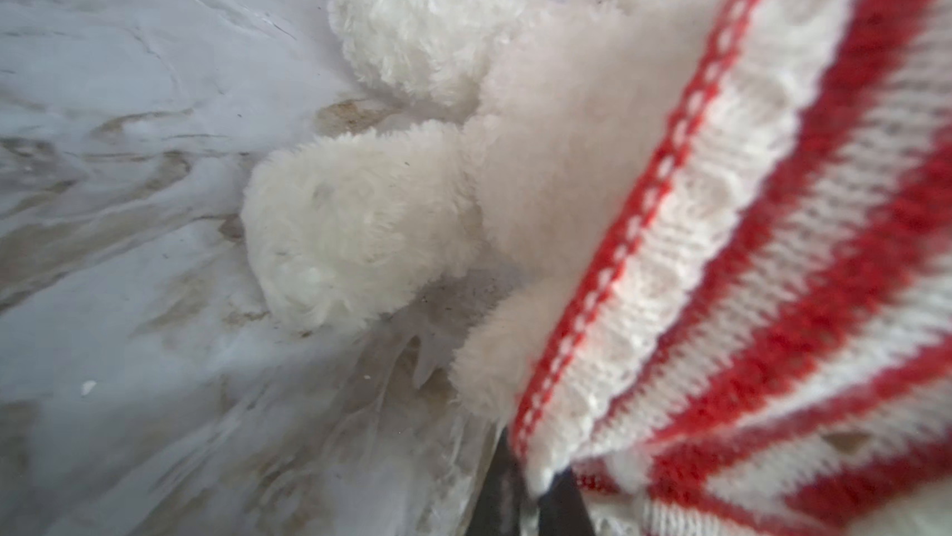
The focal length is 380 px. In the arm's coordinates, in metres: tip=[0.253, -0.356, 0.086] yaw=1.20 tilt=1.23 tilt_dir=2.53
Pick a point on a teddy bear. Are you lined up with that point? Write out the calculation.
Teddy bear: at (681, 138)
Going straight down, the gripper lands at: (524, 453)
Error right in the picture ≈ -0.025 m (measured parallel to the ground, though from here the point appears right of the landing spot)
Error up in the picture ≈ 0.019 m
Picture right, in the arm's axes = (cos(yaw), sin(yaw)) = (cos(1.20), sin(1.20)) = (0.362, 0.932)
Picture up, in the arm's axes = (-sin(yaw), cos(yaw)) = (-0.932, 0.362)
Move = error right × picture right + error up × picture up = -0.025 × (0.362, 0.932) + 0.019 × (-0.932, 0.362) = (-0.027, -0.016) m
Target = tip + move = (0.253, -0.356) + (-0.027, -0.016) = (0.226, -0.372) m
Distance to move = √((-0.027)² + (-0.016)²) = 0.031 m
Lined up (within 0.02 m)? 0.031 ≥ 0.02, so no
